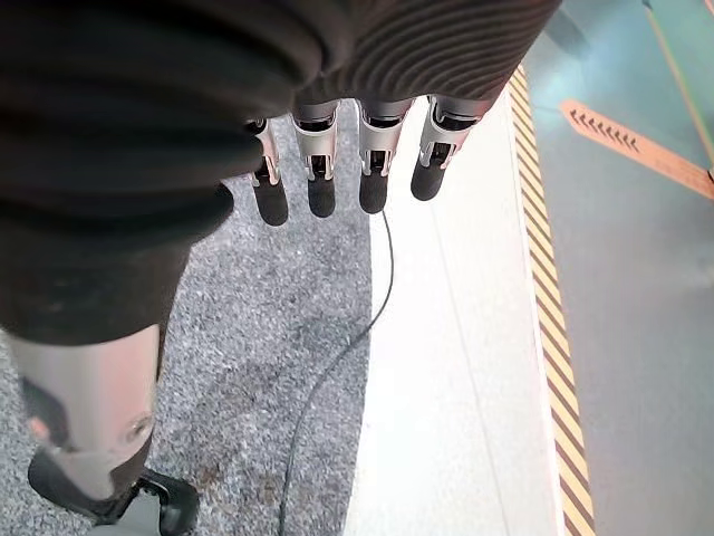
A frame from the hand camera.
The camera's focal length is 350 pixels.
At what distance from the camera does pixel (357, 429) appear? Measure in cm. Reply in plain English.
Roughly 57.7 cm.

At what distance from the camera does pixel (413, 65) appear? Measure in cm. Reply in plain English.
Roughly 8.7 cm.

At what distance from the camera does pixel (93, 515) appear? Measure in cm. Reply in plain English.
Roughly 39.8 cm.

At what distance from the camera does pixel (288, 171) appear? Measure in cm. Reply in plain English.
Roughly 70.5 cm.

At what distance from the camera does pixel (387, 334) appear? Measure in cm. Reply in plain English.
Roughly 67.0 cm.

